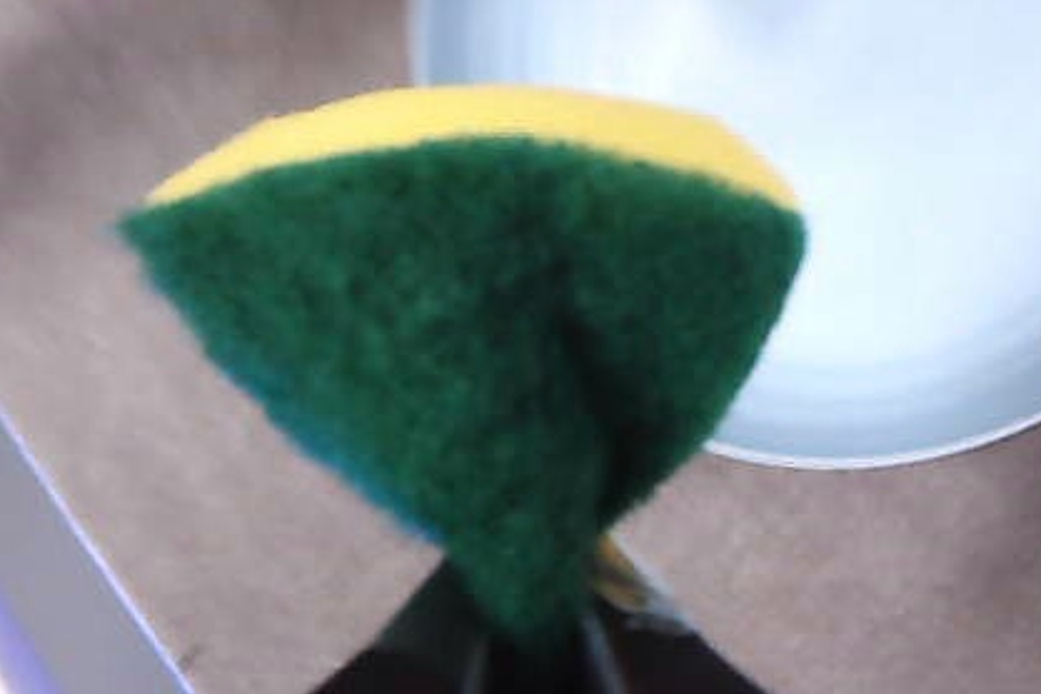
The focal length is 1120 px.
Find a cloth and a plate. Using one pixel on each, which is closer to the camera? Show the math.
Cloth: pixel (468, 338), depth ≈ 9.2 cm
Plate: pixel (967, 61), depth ≈ 29.3 cm
Depths: 9.2 < 29.3
Closer to the camera: cloth
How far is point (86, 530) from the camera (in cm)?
36.0
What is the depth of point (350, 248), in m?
0.09
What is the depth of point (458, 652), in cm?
9.6
